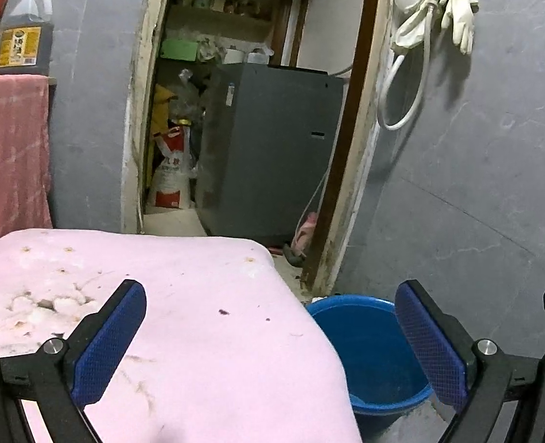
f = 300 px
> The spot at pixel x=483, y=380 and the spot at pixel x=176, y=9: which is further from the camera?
The spot at pixel x=176, y=9.
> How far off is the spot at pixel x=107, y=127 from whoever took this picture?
~64.7 cm.
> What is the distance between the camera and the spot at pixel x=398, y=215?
~96.1 cm.
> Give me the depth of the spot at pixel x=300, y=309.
~36.2 cm.
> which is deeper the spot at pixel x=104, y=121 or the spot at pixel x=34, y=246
The spot at pixel x=104, y=121.
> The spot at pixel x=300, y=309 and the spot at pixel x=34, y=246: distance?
~38.2 cm.
